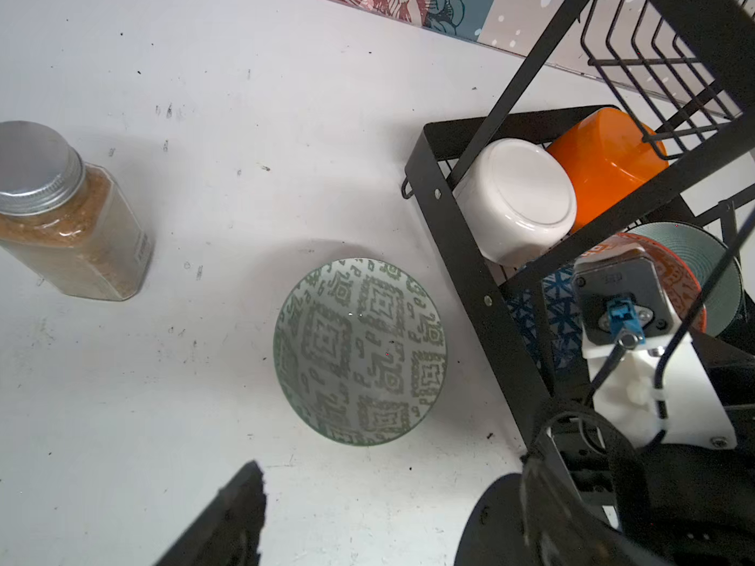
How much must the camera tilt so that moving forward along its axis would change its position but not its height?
63°

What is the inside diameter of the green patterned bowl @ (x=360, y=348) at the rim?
10.9 centimeters

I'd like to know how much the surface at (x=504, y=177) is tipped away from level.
1°

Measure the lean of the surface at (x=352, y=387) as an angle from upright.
75°

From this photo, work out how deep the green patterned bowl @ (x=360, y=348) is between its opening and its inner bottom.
4.5 centimeters

